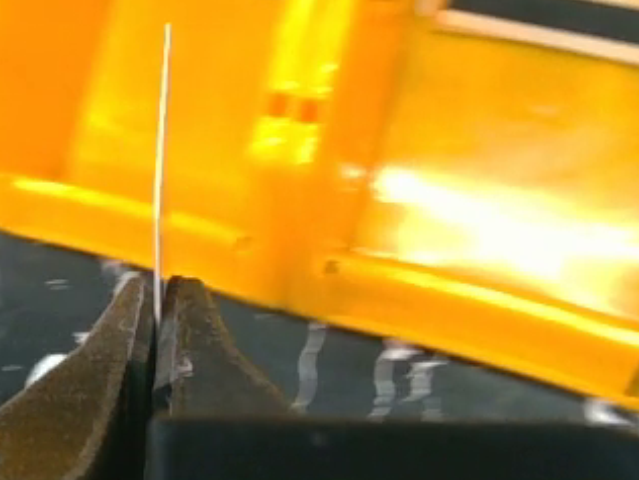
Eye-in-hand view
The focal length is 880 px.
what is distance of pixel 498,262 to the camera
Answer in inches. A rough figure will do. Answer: 12 in
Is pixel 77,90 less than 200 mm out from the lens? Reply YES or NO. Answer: NO
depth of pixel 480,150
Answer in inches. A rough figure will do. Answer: 12 in
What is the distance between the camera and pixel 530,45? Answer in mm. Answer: 305 mm
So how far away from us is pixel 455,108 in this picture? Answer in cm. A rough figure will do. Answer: 31 cm
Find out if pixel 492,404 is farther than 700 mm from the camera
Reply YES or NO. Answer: NO
